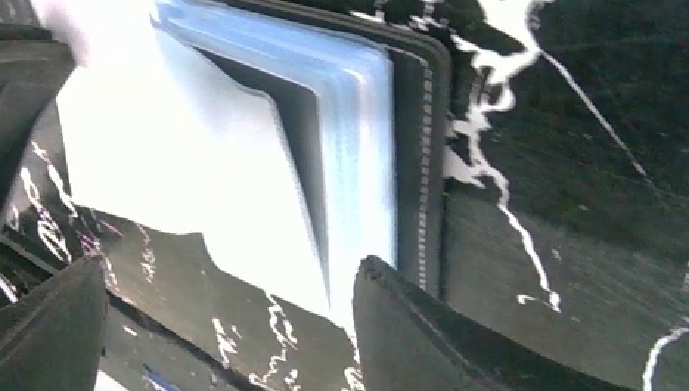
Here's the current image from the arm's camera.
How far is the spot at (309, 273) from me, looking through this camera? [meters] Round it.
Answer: Estimated at 0.20 m.
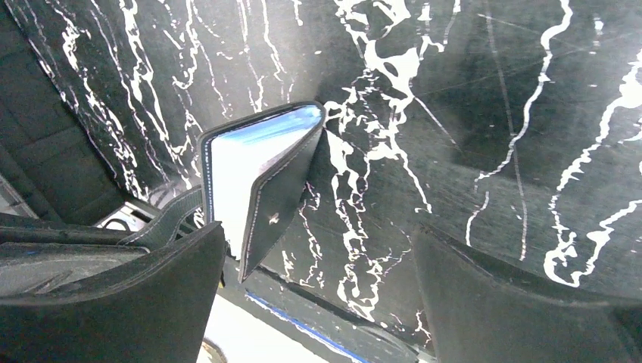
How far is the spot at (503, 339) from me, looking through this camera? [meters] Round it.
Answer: Estimated at 0.07 m.
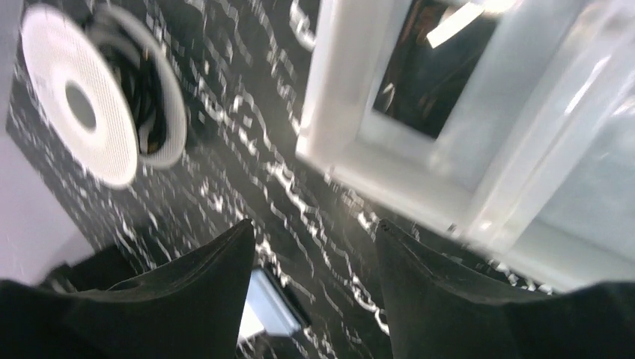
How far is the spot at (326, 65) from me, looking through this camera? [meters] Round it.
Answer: Estimated at 0.17 m.
